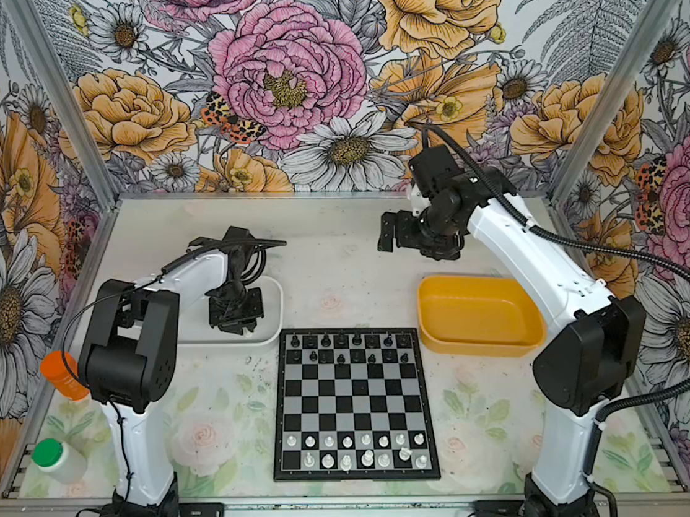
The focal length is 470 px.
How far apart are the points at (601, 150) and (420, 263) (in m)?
0.506
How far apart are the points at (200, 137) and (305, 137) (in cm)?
25.7
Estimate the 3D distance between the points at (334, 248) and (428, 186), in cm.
47.3
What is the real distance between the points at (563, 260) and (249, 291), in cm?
55.9
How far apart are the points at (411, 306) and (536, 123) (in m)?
0.541
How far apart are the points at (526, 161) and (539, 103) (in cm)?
17.7
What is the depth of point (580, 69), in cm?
102.5
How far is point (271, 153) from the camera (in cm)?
118.8
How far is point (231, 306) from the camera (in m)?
0.841
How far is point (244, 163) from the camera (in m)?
1.213
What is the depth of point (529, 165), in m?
1.229
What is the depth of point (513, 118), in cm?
111.9
